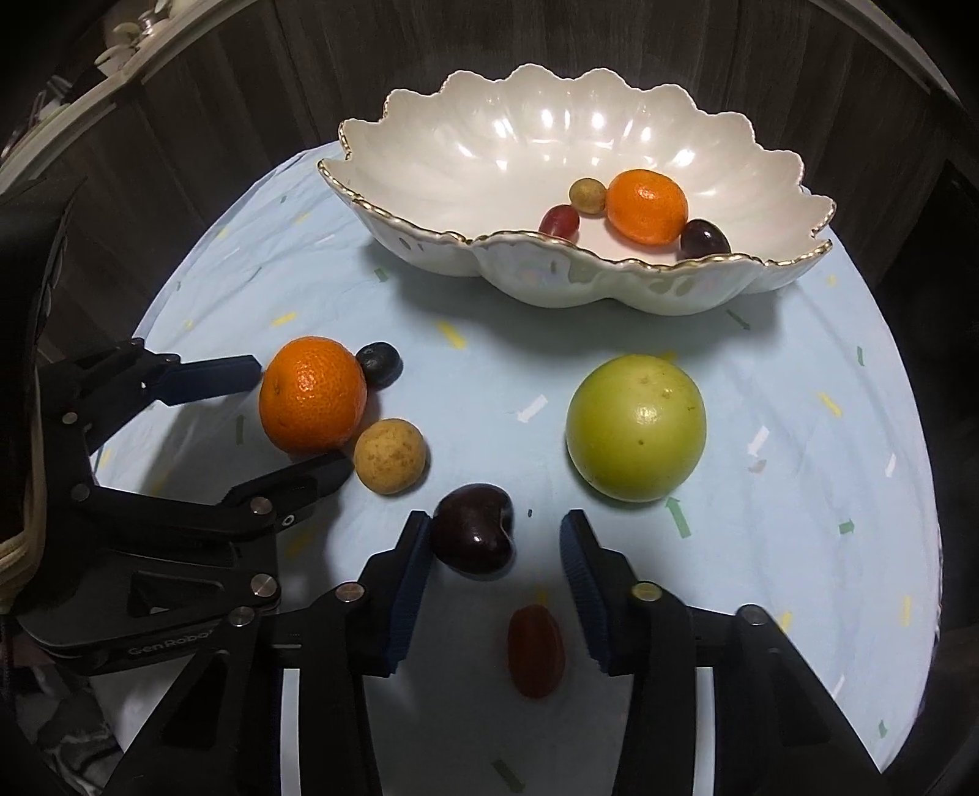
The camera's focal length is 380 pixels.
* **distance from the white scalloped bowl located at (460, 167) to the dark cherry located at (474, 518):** 24 centimetres
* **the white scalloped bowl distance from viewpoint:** 22 centimetres
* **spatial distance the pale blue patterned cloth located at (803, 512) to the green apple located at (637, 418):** 10 centimetres
